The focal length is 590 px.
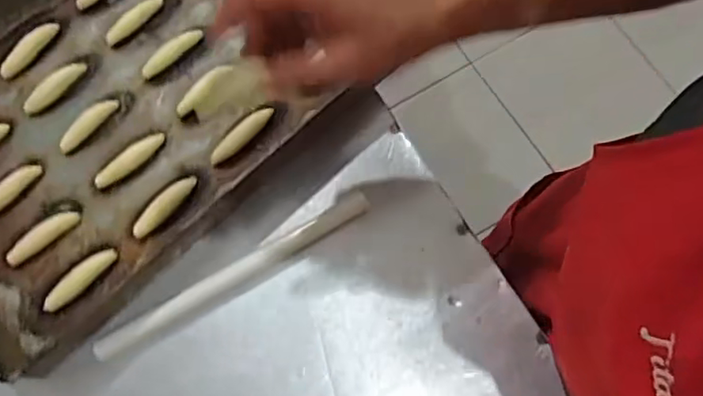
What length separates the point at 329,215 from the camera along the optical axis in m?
0.57

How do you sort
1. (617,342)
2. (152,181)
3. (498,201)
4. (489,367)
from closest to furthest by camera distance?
(617,342) → (489,367) → (152,181) → (498,201)

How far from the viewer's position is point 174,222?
58.4 cm

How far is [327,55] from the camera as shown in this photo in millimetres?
424

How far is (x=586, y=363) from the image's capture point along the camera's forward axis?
406 mm

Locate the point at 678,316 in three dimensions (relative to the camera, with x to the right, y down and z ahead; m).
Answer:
(0.159, 0.057, 0.287)

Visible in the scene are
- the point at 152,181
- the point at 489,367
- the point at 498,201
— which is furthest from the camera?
the point at 498,201

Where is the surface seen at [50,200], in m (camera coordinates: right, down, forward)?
(-0.301, 0.003, 0.591)

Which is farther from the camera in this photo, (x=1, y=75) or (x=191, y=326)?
(x=1, y=75)

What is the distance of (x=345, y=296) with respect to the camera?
0.56m

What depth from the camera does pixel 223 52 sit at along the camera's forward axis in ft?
2.03

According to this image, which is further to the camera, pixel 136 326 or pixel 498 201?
pixel 498 201

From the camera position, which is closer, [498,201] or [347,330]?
[347,330]

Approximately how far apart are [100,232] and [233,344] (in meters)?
0.17

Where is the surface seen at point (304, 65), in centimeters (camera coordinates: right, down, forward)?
(-3.4, -9.6, 42.7)

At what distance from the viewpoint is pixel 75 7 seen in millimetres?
653

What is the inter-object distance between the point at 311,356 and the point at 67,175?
0.31 m

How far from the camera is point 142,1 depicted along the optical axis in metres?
0.65

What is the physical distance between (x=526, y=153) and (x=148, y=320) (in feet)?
3.62

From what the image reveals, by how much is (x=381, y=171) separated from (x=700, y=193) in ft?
1.15

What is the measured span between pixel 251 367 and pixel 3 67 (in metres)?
0.41

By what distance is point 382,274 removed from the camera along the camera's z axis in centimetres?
56.3

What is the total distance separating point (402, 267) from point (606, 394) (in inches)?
9.20
